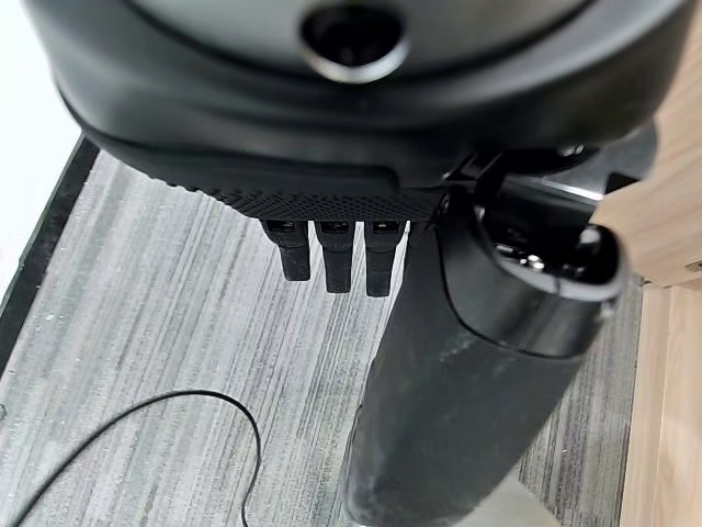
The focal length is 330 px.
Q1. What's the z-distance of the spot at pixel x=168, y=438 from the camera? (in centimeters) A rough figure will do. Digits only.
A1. 60

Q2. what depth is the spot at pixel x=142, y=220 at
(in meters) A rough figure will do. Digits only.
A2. 0.67

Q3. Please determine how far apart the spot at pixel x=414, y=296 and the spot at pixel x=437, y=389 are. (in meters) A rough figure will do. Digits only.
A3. 0.02

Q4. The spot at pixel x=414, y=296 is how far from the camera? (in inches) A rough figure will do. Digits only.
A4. 3

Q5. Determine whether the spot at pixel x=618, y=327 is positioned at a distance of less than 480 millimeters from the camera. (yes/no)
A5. no

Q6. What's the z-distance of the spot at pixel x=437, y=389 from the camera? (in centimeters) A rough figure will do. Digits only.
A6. 7

